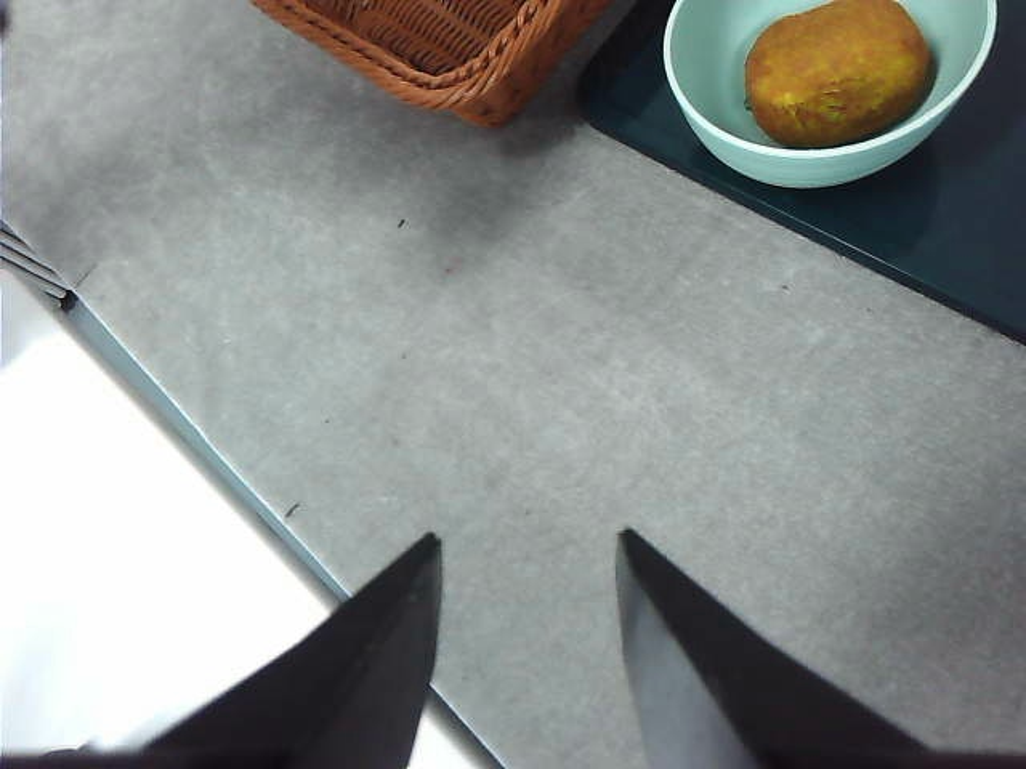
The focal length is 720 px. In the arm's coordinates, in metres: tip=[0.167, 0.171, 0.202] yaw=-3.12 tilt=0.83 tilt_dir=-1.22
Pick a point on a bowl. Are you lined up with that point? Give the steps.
Bowl: pixel (710, 32)
Spot straight below the gripper: (681, 634)
Gap right in the picture ≈ 0.039 m
Gap up in the picture ≈ 0.247 m
Picture right, in the arm's axes = (cos(yaw), sin(yaw)) = (cos(-3.12), sin(-3.12)) = (-1.000, -0.022)
Picture up, in the arm's axes = (-sin(yaw), cos(yaw)) = (0.022, -1.000)
Move = gap right · picture right + gap up · picture up = 0.039 · (-1.000, -0.022) + 0.247 · (0.022, -1.000) = (-0.034, -0.248) m
Target = tip + move = (0.167, 0.171) + (-0.034, -0.248) = (0.133, -0.077) m
Length of the move = √((-0.034)² + (-0.248)²) = 0.250 m
Lined up (within 0.02 m)? 0.250 ≥ 0.02, so no
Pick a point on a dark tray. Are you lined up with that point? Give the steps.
Dark tray: pixel (935, 223)
Spot straight below the gripper: (681, 634)
Gap right in the picture ≈ 0.117 m
Gap up in the picture ≈ 0.160 m
Picture right, in the arm's axes = (cos(yaw), sin(yaw)) = (cos(-3.12), sin(-3.12)) = (-1.000, -0.022)
Picture up, in the arm's axes = (-sin(yaw), cos(yaw)) = (0.022, -1.000)
Move = gap right · picture right + gap up · picture up = 0.117 · (-1.000, -0.022) + 0.160 · (0.022, -1.000) = (-0.113, -0.163) m
Target = tip + move = (0.167, 0.171) + (-0.113, -0.163) = (0.054, 0.008) m
Length of the move = √((-0.113)² + (-0.163)²) = 0.198 m
Lined up (within 0.02 m)? 0.198 ≥ 0.02, so no
